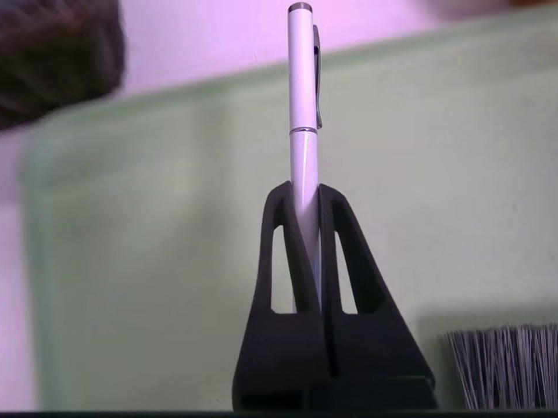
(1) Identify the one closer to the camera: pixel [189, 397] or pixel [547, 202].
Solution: It's pixel [189, 397].
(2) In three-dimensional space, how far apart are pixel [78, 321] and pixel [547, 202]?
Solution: That's roughly 26.9 cm.
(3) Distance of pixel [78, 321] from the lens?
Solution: Close to 19.1 cm.
